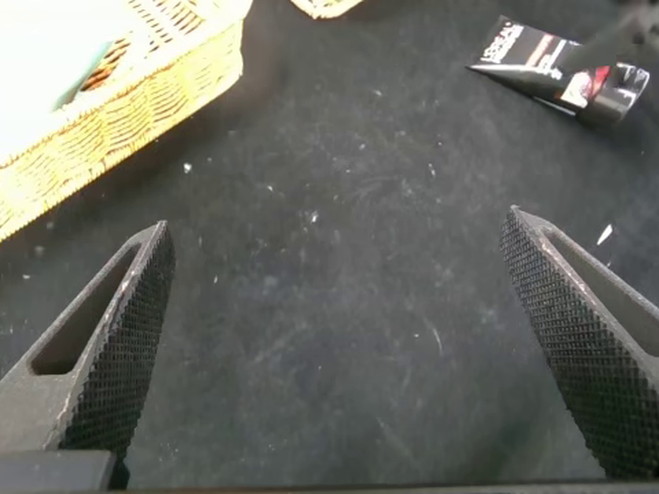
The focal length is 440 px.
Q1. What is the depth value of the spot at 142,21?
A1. 30.9 cm

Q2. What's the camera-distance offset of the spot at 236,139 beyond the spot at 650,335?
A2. 22.0 cm

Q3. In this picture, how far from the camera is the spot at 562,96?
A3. 36.6 cm

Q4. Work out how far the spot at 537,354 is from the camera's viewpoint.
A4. 30.6 cm

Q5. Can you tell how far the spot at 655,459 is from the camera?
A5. 7.3 cm

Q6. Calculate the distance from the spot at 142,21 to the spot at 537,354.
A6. 36.1 cm

